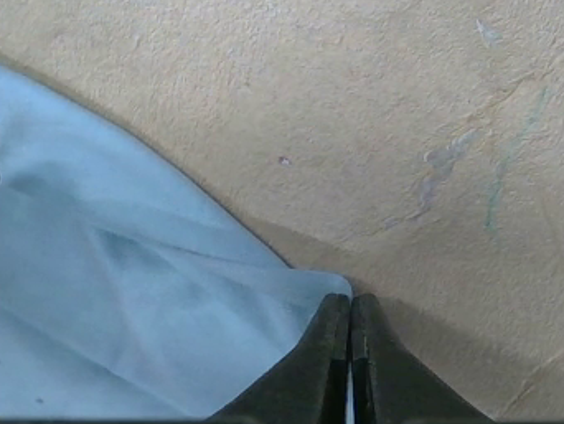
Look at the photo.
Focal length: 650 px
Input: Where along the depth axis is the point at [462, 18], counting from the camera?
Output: Its depth is about 5.2 in.
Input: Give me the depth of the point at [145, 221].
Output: I'd say 6.6 in.
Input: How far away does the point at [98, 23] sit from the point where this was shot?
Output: The camera is 6.3 in from the point at [98, 23].
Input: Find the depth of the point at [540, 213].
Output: Estimated at 5.3 in.
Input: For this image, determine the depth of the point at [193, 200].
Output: Estimated at 6.4 in.
